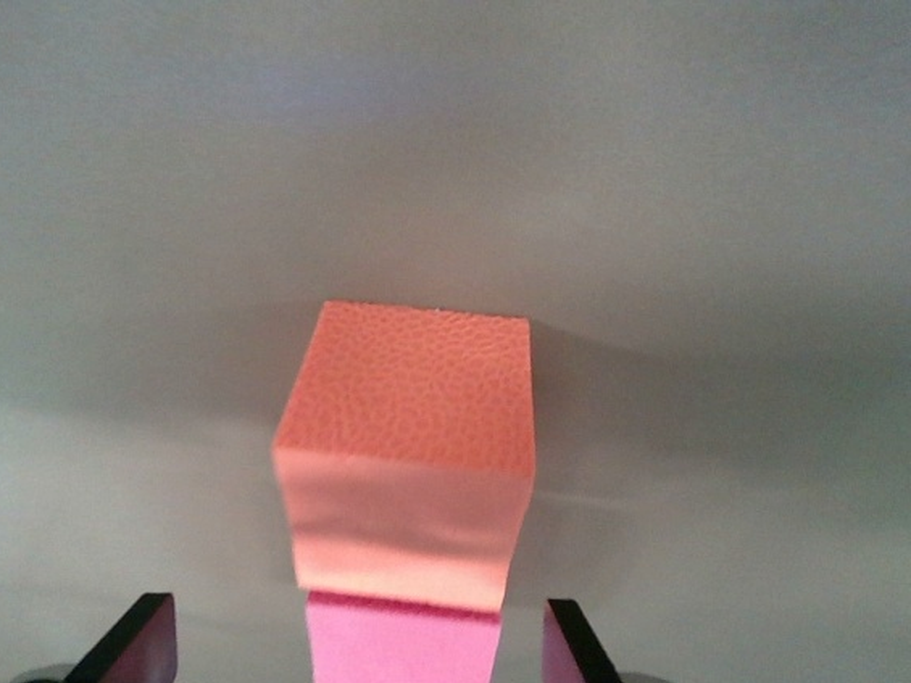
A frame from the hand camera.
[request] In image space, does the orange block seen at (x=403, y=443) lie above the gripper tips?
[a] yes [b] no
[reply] [a]
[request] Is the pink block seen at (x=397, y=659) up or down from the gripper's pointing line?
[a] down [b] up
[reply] [a]
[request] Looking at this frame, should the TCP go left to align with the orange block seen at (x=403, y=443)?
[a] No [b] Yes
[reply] [a]
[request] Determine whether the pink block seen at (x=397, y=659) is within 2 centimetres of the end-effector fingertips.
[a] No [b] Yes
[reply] [a]
